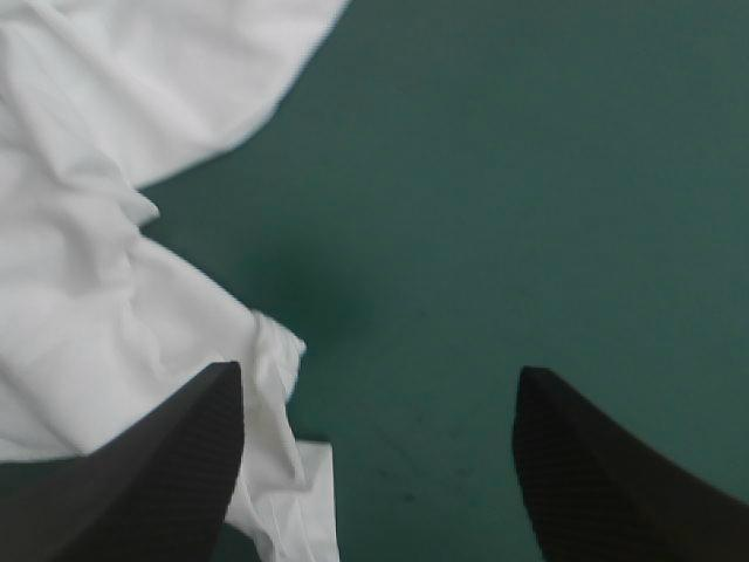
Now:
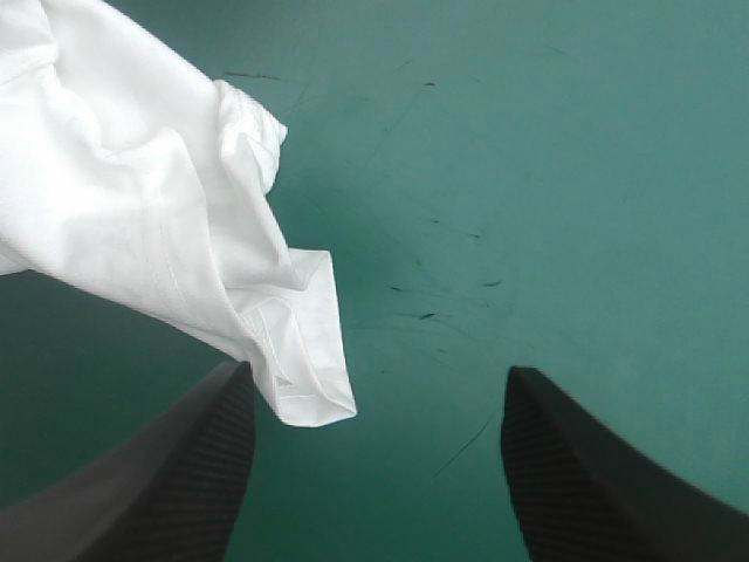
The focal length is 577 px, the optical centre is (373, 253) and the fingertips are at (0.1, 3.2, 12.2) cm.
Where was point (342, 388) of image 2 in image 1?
[331, 558]
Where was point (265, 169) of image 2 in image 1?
[287, 386]
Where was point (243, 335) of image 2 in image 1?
[257, 526]
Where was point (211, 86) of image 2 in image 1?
[251, 319]
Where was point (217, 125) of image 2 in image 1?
[253, 354]
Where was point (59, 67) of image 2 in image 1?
[134, 302]
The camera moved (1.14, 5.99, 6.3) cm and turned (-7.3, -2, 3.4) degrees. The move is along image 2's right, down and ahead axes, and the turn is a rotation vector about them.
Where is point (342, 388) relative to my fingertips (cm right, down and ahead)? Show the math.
Match in image 1: (331, 558)
Lens distortion: small
Without the rotation = (331, 558) rotated by (7.3, 2, -3.4) degrees = (368, 470)
Disparity in y = 470 - 388 = 82 px
Pixels from centre = 470 - 253 = 217 px
Depth = (focal length * move down - pixels from centre * move ahead) / disparity = (577 * 5.99 - 217 * 6.3) / 82 = (3456.23 - 1367.1) / 82 = 2089.13 / 82 = 25.5 cm
Right of the camera = (x - centre x) * depth / focal length = (342 - 373) * 25.5 / 577 = -1.4 cm
Down from the camera = (y - centre y) * depth / focal length = (388 - 253) * 25.5 / 577 = 6.0 cm
From the fingertips = (right, down, depth) - fingertips = (-1.4, 6.0, 25.5) - (0.1, 3.2, 12.2) = (-1.5, 2.8, 13.3) cm
If I closed now, would that point be between the fingertips? no
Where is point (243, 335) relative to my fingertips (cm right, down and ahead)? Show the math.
Match in image 1: (257, 526)
Lens distortion: small
Without the rotation = (257, 526) rotated by (7.3, 2, -3.4) degrees = (296, 445)
Disparity in y = 445 - 335 = 110 px
Pixels from centre = 445 - 253 = 192 px
Depth = (focal length * move down - pixels from centre * move ahead) / disparity = (577 * 5.99 - 192 * 6.3) / 110 = (3456.23 - 1209.6) / 110 = 2246.63 / 110 = 20.4 cm
Right of the camera = (x - centre x) * depth / focal length = (243 - 373) * 20.4 / 577 = -4.6 cm
Down from the camera = (y - centre y) * depth / focal length = (335 - 253) * 20.4 / 577 = 2.9 cm
From the fingertips = (right, down, depth) - fingertips = (-4.6, 2.9, 20.4) - (0.1, 3.2, 12.2) = (-4.7, -0.3, 8.2) cm
If I closed now, would that point be between the fingertips? no
